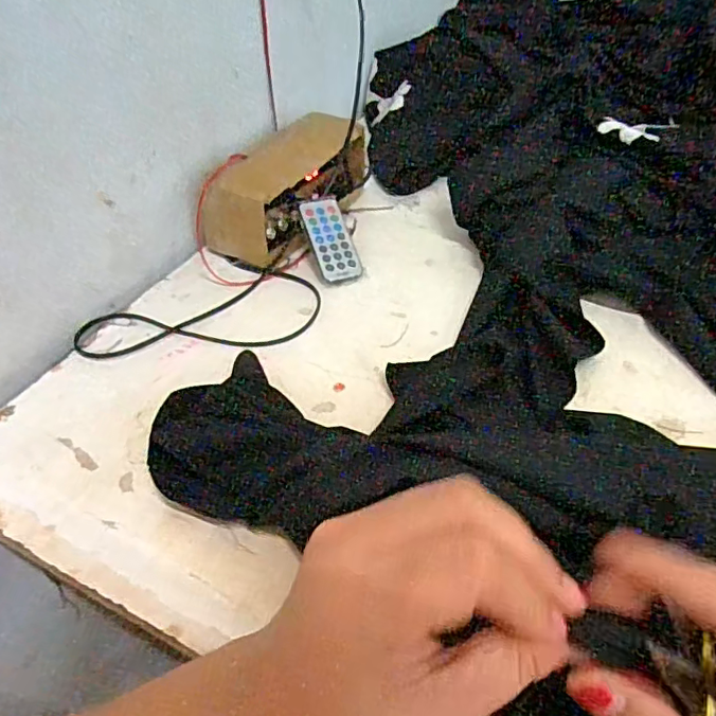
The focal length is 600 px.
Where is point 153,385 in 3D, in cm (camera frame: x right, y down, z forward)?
(-15.7, 2.1, 45.9)

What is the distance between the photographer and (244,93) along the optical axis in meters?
0.580

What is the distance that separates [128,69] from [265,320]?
22.0 centimetres

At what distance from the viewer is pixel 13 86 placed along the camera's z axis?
39.2cm

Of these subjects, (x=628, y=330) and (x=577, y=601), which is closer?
(x=577, y=601)

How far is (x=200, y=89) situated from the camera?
0.529m

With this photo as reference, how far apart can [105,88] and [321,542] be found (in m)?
0.412

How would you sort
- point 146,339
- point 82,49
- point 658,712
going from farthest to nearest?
point 146,339, point 82,49, point 658,712

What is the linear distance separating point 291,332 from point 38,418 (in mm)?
201

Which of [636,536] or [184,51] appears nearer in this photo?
[636,536]

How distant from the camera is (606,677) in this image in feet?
0.570

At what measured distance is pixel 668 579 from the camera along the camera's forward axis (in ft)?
0.590

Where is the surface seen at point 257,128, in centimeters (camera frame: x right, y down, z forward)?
(-10.3, -23.6, 61.5)

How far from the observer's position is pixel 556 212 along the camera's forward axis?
1.904 ft

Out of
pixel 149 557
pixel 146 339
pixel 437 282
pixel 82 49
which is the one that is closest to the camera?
pixel 149 557

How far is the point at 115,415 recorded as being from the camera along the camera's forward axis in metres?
0.439

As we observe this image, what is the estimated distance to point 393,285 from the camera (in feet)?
1.792

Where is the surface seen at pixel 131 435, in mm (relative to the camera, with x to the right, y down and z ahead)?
(-162, 56, 429)

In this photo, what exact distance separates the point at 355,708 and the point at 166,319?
406 millimetres

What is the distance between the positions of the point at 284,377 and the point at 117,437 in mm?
128

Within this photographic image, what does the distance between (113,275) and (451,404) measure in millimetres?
304

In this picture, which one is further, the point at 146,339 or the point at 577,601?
the point at 146,339

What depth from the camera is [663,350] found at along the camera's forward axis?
0.494m
